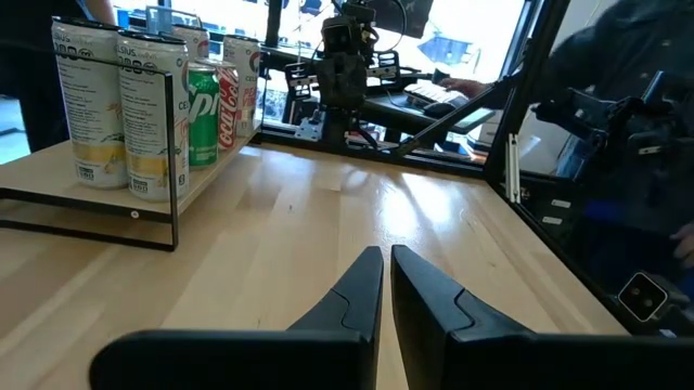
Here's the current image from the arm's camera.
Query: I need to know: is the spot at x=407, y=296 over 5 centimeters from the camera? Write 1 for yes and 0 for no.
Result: 1
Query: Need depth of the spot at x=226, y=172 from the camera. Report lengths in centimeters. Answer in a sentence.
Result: The spot at x=226, y=172 lies at roughly 56.3 centimeters from the camera.
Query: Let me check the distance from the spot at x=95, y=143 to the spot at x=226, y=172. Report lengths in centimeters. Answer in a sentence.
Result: As the crow flies, the spot at x=95, y=143 to the spot at x=226, y=172 is 23.1 centimeters.
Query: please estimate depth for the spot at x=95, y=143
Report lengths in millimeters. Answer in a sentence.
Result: The camera is separated from the spot at x=95, y=143 by 337 millimeters.
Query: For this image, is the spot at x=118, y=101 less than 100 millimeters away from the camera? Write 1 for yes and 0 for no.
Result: 0
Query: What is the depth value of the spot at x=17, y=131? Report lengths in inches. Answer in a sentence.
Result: The camera is separated from the spot at x=17, y=131 by 104.5 inches.
